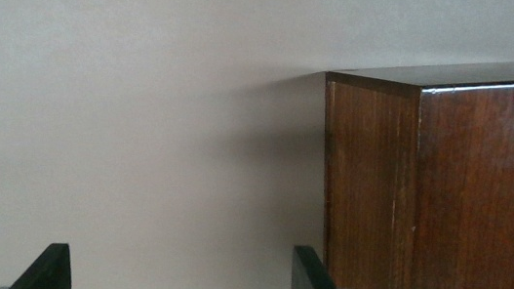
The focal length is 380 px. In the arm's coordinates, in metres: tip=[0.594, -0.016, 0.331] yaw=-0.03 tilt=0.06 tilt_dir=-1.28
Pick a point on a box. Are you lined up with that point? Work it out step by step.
Box: at (420, 196)
Where the gripper would land: (192, 132)
Error right in the picture ≈ 0.183 m
Error up in the picture ≈ -0.019 m
Picture right, in the arm's axes = (cos(yaw), sin(yaw)) = (cos(-0.03), sin(-0.03)) = (1.000, -0.030)
Picture up, in the arm's axes = (-sin(yaw), cos(yaw)) = (0.030, 1.000)
Move = error right · picture right + error up · picture up = 0.183 · (1.000, -0.030) + (-0.019) · (0.030, 1.000) = (0.182, -0.024) m
Target = tip + move = (0.594, -0.016) + (0.182, -0.024) = (0.776, -0.040) m
Distance to move = √(0.182² + (-0.024)²) = 0.184 m
Lined up (within 0.02 m)? 0.184 ≥ 0.02, so no
